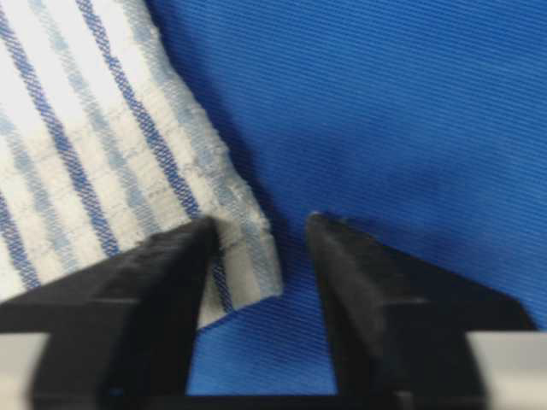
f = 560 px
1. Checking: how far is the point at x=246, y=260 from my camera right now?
About 16.7 cm.
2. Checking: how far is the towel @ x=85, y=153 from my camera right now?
About 17.2 cm.
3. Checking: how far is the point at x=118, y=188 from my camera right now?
About 17.1 cm.
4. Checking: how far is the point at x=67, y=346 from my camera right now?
About 7.8 cm.
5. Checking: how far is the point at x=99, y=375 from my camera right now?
About 7.8 cm.
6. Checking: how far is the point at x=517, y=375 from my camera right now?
About 7.9 cm.
